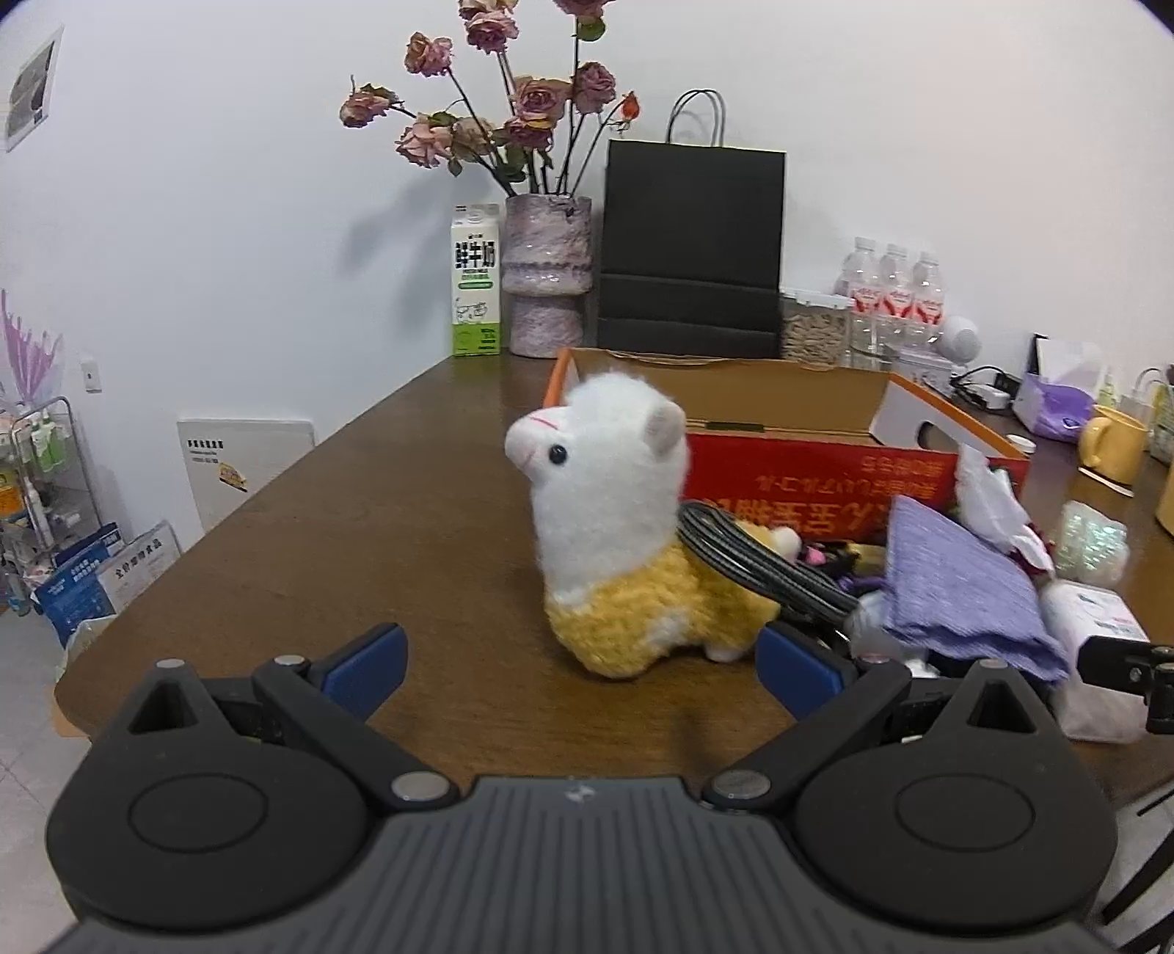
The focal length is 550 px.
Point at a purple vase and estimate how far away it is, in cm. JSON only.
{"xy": [548, 230], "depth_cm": 69.5}
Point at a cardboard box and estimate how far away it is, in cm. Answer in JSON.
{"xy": [808, 448], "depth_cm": 27.9}
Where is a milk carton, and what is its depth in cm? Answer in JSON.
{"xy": [475, 223], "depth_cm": 72.8}
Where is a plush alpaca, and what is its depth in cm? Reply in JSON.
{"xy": [605, 461], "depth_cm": 18.1}
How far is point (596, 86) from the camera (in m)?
0.553
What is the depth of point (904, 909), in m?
0.034
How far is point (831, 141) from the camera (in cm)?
67.9
